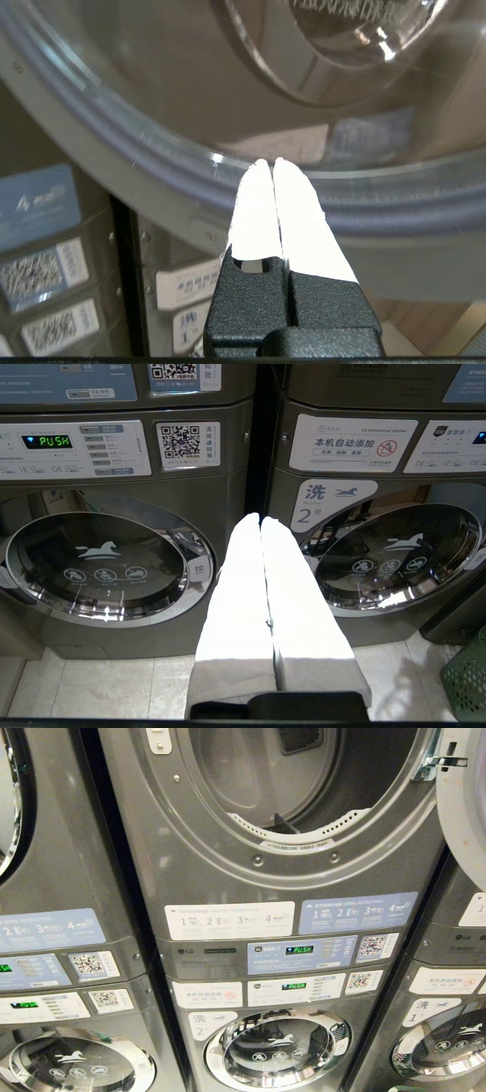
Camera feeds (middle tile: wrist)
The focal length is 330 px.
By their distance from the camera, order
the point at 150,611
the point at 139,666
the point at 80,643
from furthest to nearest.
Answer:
the point at 139,666 > the point at 80,643 > the point at 150,611

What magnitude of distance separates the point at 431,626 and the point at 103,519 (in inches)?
49.83

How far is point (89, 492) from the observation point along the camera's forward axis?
1.983 feet

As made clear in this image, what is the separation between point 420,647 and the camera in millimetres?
1356

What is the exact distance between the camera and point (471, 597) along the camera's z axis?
43.95 inches

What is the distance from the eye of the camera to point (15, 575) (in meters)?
0.801

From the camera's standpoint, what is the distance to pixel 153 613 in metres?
0.959

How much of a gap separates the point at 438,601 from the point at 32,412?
3.933ft

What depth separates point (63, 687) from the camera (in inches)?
46.41

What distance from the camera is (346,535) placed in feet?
2.562

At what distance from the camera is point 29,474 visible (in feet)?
1.812

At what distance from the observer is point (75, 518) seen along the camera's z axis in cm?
67.4

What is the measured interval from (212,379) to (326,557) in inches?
20.53

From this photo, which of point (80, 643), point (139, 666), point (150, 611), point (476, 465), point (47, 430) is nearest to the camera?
point (47, 430)

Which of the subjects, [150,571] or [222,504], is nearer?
[222,504]

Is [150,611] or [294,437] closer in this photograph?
[294,437]

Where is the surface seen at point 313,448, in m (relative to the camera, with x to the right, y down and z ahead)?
(0.122, -0.169, 0.583)

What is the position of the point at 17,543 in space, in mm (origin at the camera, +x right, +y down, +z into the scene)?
(-525, -4, 740)

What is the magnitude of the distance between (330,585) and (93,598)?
66.8cm

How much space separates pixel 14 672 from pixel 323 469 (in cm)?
125.2

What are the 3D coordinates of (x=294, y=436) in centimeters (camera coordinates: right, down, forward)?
(8.7, -18.8, 57.3)

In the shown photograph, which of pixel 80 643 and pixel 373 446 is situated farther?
pixel 80 643

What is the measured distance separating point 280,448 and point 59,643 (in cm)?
101.3
